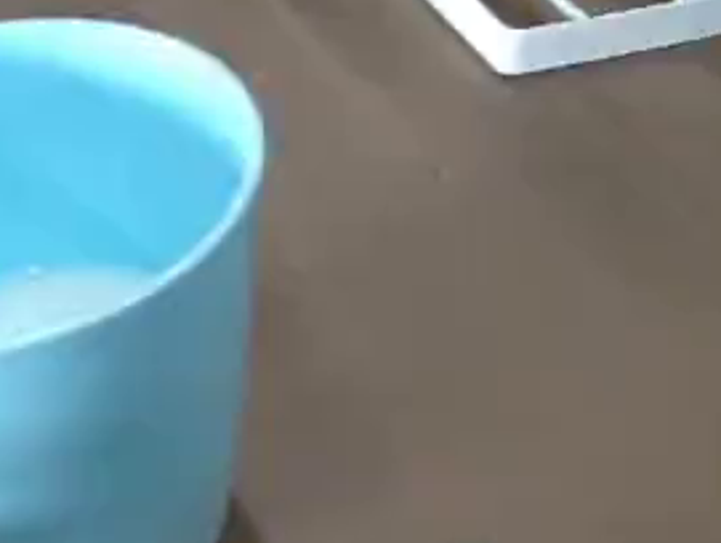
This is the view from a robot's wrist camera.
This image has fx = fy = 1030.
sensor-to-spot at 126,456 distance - 138 mm
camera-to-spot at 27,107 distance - 162 mm
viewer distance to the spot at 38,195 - 171 mm
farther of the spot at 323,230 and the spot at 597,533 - the spot at 323,230
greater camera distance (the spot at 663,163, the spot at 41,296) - the spot at 663,163
